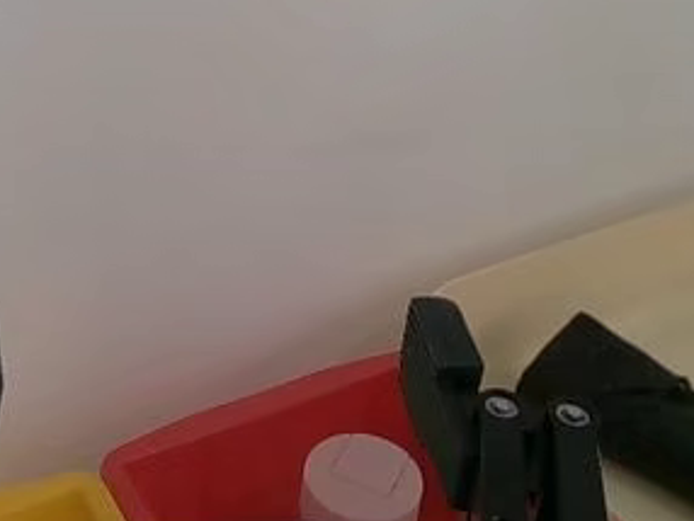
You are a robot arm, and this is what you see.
Distance from the surface at (71, 127) to the surface at (222, 386)? -> 19.3 cm
depth from camera for the surface at (581, 439) -> 16.1 cm
i need the depth for the surface at (306, 214) -> 50.8 cm
What's the distance to the surface at (624, 10) from the camera position? -> 57.3 cm
